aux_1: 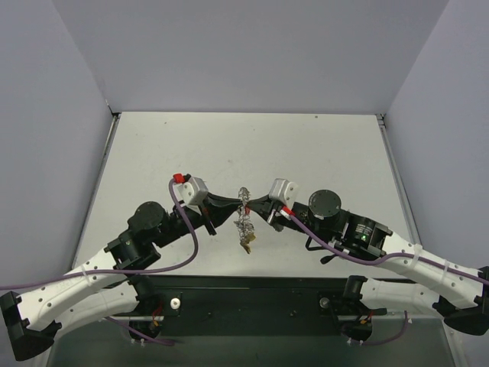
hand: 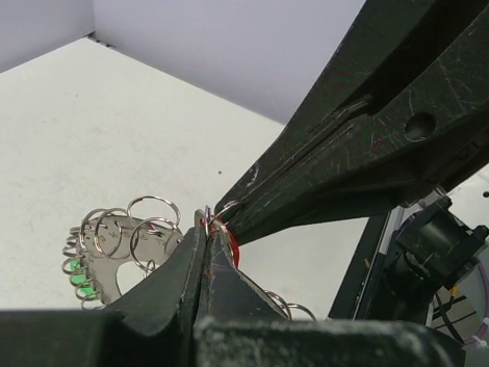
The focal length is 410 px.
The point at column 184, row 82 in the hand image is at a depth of 83.3 centimeters.
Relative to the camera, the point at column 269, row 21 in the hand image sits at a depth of 74.3 centimeters.
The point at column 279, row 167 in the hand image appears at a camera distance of 15.4 centimeters.
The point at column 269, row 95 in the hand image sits 83.0 centimeters from the camera.
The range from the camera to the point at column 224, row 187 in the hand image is 63.6 centimeters.
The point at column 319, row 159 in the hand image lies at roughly 14.7 centimeters from the camera.
